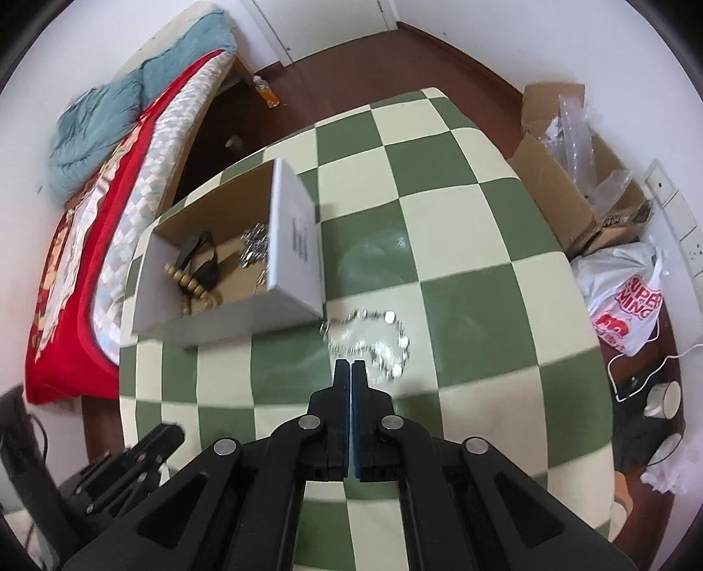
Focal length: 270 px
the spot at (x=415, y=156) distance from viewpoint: 23.7 centimeters.
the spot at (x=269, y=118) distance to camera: 117.0 centimeters.
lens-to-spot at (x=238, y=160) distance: 110.8 centimeters.
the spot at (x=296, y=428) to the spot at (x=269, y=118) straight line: 154.0 centimeters.
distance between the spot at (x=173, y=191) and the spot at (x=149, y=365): 54.9 centimeters.
